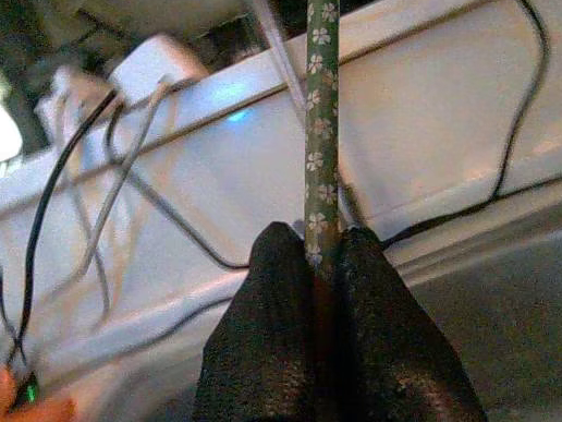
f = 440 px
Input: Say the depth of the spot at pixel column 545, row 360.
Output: 0.373 m.
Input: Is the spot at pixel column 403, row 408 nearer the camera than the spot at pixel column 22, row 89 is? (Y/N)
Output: Y.
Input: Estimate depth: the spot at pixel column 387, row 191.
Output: 0.473 m.
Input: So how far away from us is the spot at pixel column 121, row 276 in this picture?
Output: 0.486 m.
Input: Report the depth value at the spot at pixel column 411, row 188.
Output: 0.471 m.
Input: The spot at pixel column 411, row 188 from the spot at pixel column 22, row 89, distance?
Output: 0.457 m.
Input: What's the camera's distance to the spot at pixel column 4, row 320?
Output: 0.482 m.
